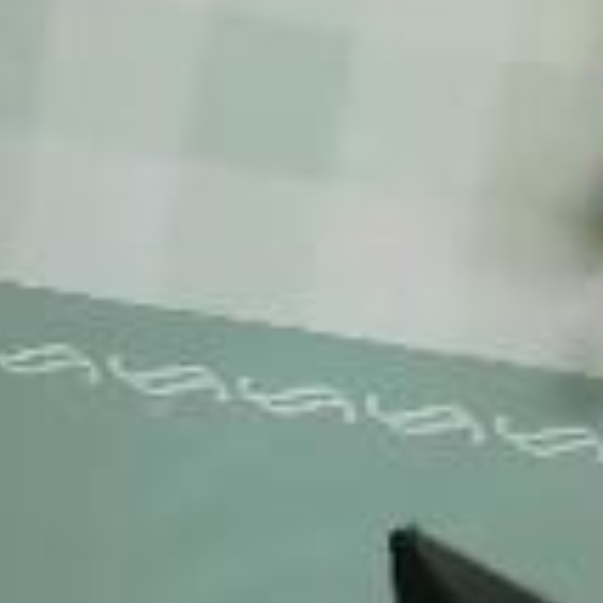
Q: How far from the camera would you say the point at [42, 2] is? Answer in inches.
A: 13.0 inches
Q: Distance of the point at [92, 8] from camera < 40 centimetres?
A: Yes
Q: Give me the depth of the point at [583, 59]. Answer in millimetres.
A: 354 millimetres
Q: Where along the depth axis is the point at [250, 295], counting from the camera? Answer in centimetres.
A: 35.1 centimetres
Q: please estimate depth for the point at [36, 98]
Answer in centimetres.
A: 33.4 centimetres
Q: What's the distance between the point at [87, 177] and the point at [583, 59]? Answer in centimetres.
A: 13.5 centimetres
